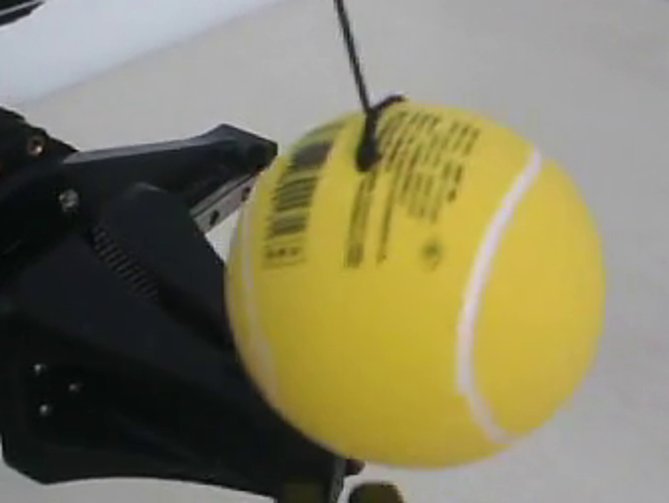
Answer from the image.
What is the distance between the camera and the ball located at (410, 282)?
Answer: around 12 centimetres
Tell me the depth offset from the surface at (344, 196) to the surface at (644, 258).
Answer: around 36 centimetres
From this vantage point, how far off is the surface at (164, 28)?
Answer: around 91 centimetres
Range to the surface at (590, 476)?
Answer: around 37 centimetres
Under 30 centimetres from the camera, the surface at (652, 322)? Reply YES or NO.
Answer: NO
